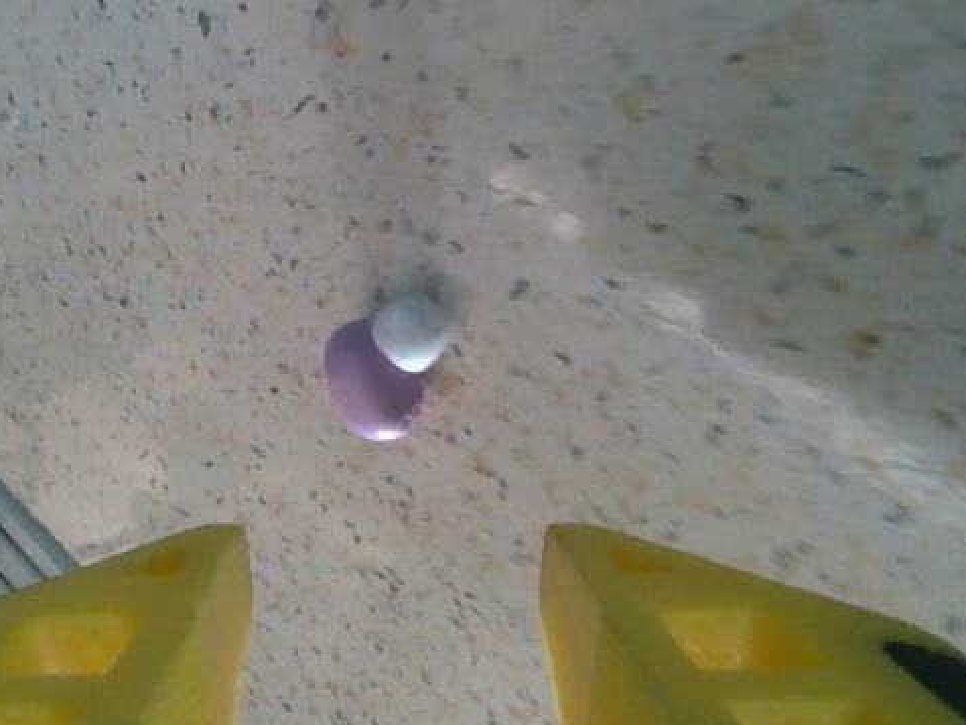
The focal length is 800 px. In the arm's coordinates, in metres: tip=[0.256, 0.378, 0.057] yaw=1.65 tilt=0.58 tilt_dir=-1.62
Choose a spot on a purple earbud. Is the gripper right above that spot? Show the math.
Purple earbud: pixel (380, 372)
Where the gripper would land: (548, 390)
Offset right in the image ~ -0.025 m
Offset up in the image ~ 0.001 m
Image right, in the arm's axes = (cos(yaw), sin(yaw)) = (cos(1.65), sin(1.65)) = (-0.079, 0.997)
Image up, in the arm's axes = (-sin(yaw), cos(yaw)) = (-0.997, -0.079)
Move = offset right * image right + offset up * image up = -0.025 * (-0.079, 0.997) + 0.001 * (-0.997, -0.079) = (0.001, -0.025) m
New position = tip + move = (0.256, 0.378) + (0.001, -0.025) = (0.257, 0.353) m
Distance to move = sqrt(0.001**2 + (-0.025)**2) = 0.025 m
Lined up (within 0.02 m)? 0.025 >= 0.02, so no
